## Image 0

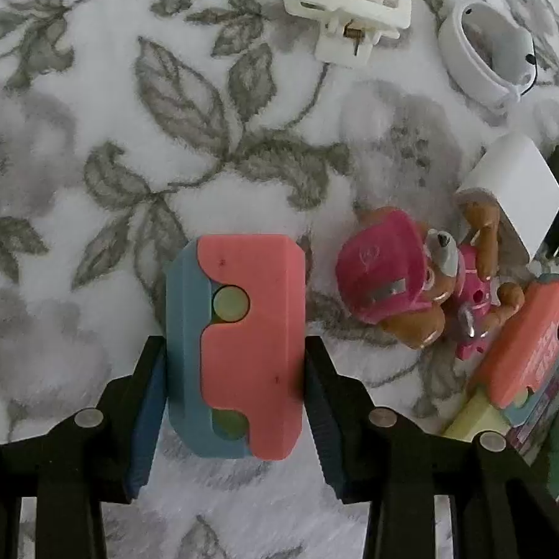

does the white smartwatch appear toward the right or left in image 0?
Right
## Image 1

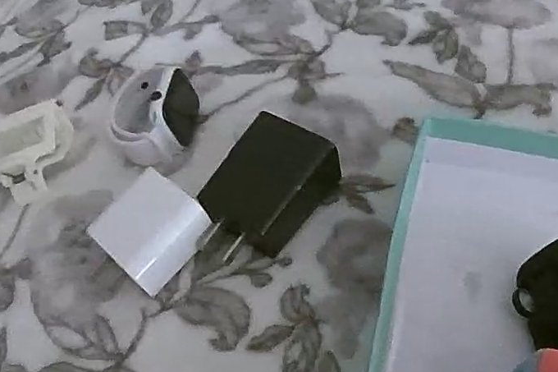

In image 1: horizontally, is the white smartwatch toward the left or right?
Left
